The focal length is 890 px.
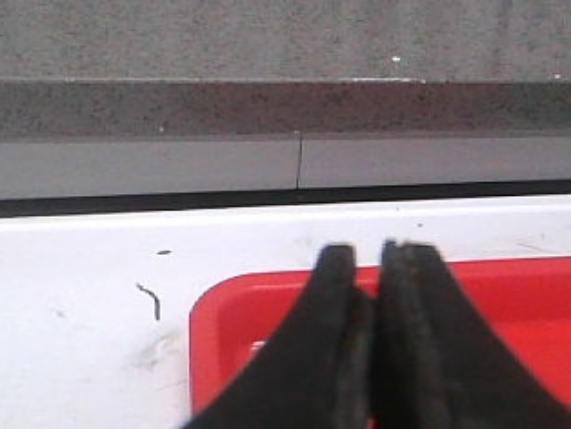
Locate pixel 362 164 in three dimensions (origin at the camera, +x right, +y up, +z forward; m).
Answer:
(0.053, 0.034, 0.611)

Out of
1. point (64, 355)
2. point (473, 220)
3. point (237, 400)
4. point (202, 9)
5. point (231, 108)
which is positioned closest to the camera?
point (237, 400)

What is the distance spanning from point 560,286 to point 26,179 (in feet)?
1.105

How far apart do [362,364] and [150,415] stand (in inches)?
14.73

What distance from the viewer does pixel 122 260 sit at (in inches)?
22.02

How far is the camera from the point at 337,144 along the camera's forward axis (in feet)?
1.963

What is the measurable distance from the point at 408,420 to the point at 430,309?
1.4 centimetres

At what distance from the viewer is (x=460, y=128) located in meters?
0.594

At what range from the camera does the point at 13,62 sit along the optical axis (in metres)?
0.560

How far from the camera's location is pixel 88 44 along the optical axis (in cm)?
58.9

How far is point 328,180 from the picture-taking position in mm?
618

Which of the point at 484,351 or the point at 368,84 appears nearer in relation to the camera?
the point at 484,351

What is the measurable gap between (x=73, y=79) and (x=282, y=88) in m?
0.125

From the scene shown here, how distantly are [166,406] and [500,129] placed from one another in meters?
0.290

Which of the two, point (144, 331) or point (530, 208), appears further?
point (530, 208)

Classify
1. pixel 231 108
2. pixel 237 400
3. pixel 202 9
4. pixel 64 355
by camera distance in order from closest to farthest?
pixel 237 400
pixel 64 355
pixel 231 108
pixel 202 9

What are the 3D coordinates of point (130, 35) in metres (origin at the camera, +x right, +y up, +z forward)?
(-0.104, 0.120, 0.604)

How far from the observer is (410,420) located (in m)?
0.092

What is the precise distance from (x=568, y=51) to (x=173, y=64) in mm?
281

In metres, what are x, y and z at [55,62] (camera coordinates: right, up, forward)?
(-0.141, 0.094, 0.563)

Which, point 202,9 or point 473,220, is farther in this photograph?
point 202,9

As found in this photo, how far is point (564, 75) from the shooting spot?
0.587 meters

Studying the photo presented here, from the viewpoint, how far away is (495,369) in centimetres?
8.8
